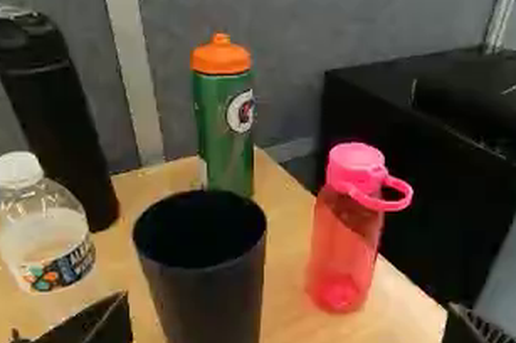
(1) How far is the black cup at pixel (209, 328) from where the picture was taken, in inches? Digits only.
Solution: 10.7
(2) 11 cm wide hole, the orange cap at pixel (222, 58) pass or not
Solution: Yes
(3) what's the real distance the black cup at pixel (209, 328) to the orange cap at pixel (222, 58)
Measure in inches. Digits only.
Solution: 12.1
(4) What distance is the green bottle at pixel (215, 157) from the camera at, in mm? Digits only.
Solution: 508
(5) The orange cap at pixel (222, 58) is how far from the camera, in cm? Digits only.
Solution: 44.7
